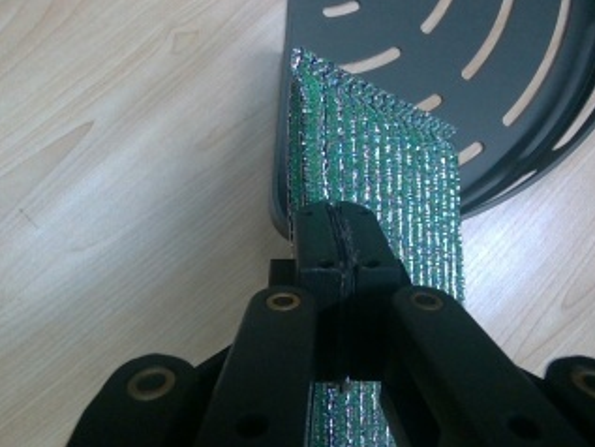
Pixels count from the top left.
distance the surface at (55, 190) to the surface at (205, 40) (meters):
0.13
range to the surface at (115, 70) (meters):
0.24
the tray at (496, 83) depth (meters):
0.27
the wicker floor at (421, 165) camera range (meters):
Wicker floor not visible
